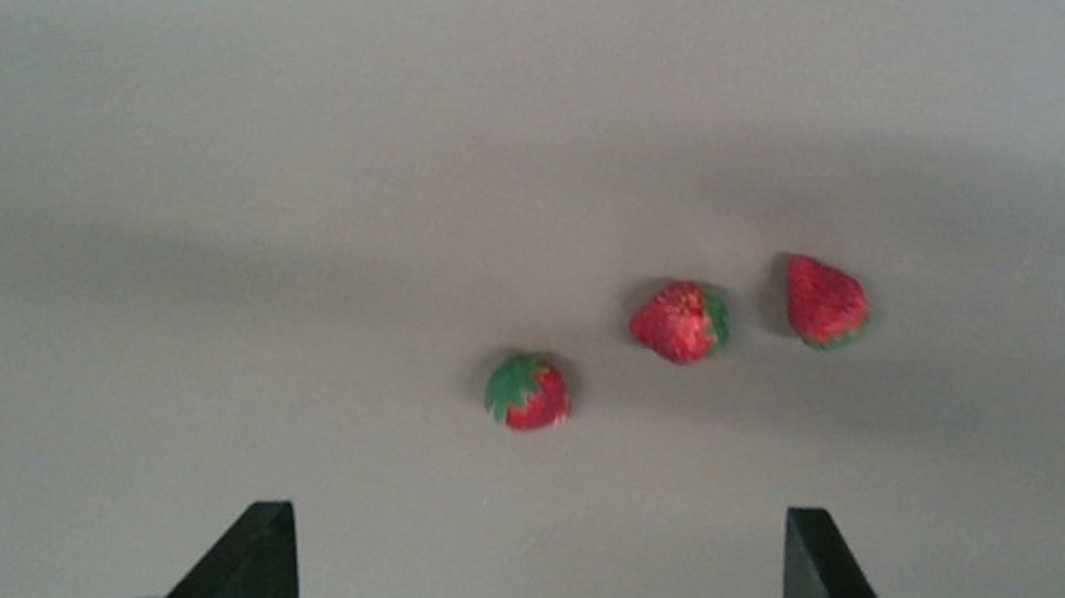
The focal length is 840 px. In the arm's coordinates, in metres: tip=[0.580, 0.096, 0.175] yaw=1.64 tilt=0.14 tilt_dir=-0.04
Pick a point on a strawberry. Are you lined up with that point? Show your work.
Strawberry: pixel (680, 325)
Where the gripper would land: (578, 256)
Error right in the image ≈ 0.040 m
Error up in the image ≈ -0.020 m
Image right, in the arm's axes = (cos(yaw), sin(yaw)) = (cos(1.64), sin(1.64)) = (-0.069, 0.998)
Image up, in the arm's axes = (-sin(yaw), cos(yaw)) = (-0.998, -0.069)
Move = error right * image right + error up * image up = 0.040 * (-0.069, 0.998) + (-0.020) * (-0.998, -0.069) = (0.017, 0.041) m
Goal = tip + move = (0.580, 0.096) + (0.017, 0.041) = (0.597, 0.137) m
Distance to move = sqrt(0.017^2 + 0.041^2) = 0.044 m
Lined up (within 0.02 m)? 0.044 >= 0.02, so no
